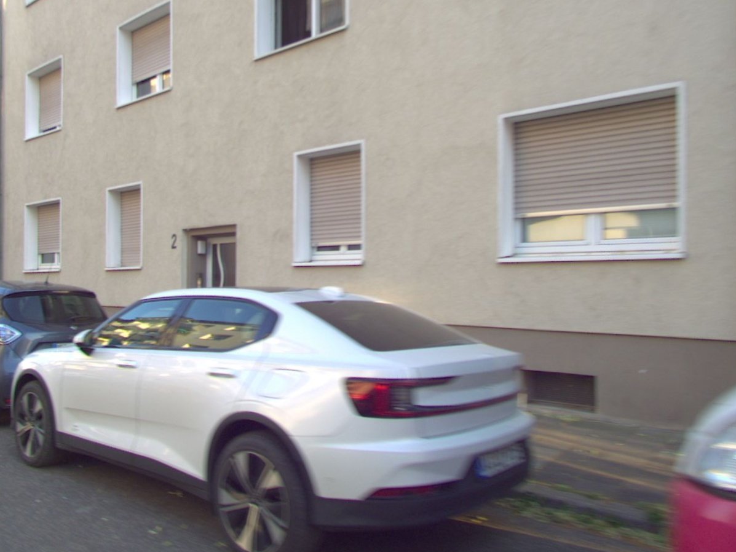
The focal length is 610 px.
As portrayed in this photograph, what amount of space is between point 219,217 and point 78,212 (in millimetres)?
4538

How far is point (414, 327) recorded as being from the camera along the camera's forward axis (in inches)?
149

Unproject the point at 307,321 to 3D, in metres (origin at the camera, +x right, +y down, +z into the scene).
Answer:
(-0.34, 0.25, 3.40)

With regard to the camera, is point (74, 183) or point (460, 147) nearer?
point (460, 147)

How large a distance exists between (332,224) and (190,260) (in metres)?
3.15

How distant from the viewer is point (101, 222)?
11.8m

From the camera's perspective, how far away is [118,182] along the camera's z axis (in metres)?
11.4

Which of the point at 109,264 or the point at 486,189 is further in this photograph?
the point at 109,264

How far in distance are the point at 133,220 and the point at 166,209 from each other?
5.14 ft

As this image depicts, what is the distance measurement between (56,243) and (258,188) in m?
7.08

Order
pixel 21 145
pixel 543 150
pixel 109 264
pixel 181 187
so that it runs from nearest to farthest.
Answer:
pixel 543 150 → pixel 181 187 → pixel 109 264 → pixel 21 145

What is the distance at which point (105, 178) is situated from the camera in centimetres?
1171

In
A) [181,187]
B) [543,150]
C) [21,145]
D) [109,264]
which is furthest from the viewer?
[21,145]

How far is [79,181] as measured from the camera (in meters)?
12.3

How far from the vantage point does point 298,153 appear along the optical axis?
8.79m

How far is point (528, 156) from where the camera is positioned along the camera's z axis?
7.11 meters

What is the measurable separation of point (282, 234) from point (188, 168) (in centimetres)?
254

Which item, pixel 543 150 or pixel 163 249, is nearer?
pixel 543 150

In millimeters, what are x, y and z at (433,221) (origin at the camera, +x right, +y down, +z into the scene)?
(766, -631, 7423)

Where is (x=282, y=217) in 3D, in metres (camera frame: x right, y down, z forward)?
(-1.25, -0.84, 8.89)

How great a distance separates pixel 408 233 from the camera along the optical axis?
7.63m

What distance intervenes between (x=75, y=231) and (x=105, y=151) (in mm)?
1906

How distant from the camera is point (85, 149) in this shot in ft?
40.1
